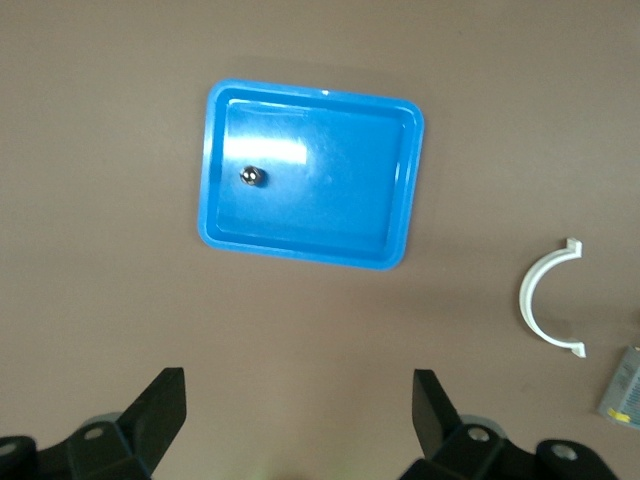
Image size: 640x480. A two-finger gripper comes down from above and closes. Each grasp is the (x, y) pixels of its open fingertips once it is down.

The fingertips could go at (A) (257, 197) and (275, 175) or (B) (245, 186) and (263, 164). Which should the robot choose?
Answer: B

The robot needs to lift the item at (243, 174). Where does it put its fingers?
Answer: [[253, 190], [255, 159]]

